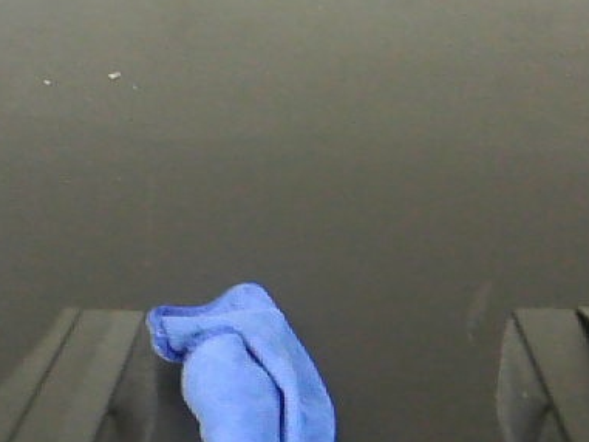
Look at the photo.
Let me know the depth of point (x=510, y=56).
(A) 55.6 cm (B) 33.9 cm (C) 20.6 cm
A

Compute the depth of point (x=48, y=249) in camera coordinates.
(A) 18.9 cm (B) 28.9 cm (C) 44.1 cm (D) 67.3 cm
C

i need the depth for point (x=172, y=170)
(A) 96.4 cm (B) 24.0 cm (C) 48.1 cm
C

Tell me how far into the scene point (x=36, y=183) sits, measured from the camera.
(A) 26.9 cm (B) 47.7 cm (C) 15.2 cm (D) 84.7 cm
B

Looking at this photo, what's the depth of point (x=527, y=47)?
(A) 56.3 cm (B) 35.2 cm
A

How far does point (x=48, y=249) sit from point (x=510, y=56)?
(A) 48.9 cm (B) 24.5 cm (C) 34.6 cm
C

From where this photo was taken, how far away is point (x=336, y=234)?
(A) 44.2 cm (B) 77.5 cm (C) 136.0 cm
A

